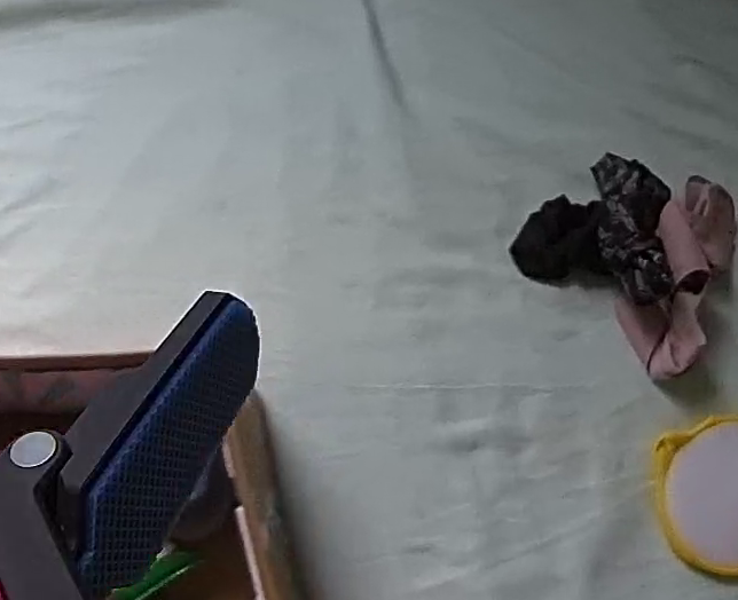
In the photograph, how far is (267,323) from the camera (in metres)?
0.471

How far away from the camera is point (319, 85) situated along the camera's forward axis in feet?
1.753

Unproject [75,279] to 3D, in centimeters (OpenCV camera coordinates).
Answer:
(-21.5, -0.2, 48.7)

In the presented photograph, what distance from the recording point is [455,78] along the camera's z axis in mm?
530

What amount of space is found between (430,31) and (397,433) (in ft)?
1.051

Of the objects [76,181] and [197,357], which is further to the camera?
[76,181]

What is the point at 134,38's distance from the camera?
0.557 meters

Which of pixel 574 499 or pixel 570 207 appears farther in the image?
pixel 570 207

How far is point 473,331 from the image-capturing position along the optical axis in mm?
463

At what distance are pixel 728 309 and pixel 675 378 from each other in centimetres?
6.7

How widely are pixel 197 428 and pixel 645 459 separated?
1.248 feet

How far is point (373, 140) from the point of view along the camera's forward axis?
20.27 inches

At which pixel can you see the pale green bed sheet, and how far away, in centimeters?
(213, 111), 53.0 centimeters

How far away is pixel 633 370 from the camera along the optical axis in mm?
444

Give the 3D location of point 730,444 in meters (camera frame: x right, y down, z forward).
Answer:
(0.220, 0.104, 0.407)

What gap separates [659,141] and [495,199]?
141mm

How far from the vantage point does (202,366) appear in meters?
0.109

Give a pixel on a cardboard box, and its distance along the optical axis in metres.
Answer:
(265, 546), 0.364 metres

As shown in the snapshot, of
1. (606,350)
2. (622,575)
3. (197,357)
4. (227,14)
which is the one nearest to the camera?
(197,357)

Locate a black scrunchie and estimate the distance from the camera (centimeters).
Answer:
[557, 243], 45.6 centimeters
